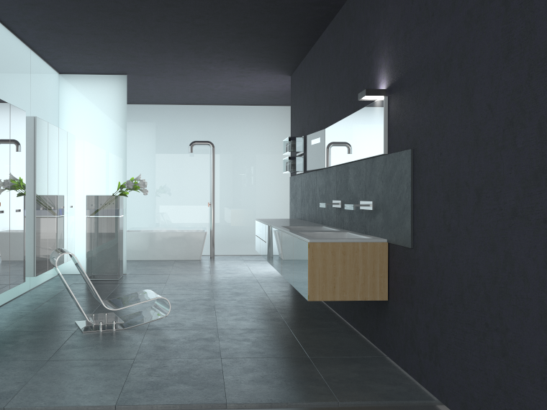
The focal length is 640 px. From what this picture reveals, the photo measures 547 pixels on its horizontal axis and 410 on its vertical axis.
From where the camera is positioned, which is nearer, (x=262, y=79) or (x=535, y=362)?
(x=535, y=362)

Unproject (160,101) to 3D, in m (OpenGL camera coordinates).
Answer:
(-2.76, 2.51, -15.38)

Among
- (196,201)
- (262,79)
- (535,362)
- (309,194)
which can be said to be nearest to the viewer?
(535,362)

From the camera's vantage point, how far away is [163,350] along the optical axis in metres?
6.05

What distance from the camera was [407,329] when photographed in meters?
5.37

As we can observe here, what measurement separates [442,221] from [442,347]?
0.89 meters

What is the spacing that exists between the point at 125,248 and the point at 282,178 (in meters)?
5.38

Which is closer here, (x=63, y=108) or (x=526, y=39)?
(x=526, y=39)

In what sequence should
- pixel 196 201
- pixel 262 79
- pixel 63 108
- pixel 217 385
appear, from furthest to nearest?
pixel 196 201 → pixel 262 79 → pixel 63 108 → pixel 217 385

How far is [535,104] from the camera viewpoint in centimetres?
334

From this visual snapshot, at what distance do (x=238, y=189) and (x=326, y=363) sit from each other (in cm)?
1056

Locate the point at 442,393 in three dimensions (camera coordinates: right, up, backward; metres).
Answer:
(1.19, -1.33, -4.61)

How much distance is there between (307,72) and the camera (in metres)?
10.3

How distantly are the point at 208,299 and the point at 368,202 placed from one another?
11.5 ft

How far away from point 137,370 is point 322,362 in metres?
1.62

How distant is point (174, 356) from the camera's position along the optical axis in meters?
5.84

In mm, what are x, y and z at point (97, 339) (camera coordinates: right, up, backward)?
(-1800, -1381, -6457)

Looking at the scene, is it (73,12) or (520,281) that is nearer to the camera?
(520,281)

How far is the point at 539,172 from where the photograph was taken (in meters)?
3.31

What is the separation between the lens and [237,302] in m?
8.87

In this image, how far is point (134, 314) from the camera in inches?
296

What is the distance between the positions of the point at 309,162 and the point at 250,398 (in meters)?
5.27

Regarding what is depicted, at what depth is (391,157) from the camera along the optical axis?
575 centimetres
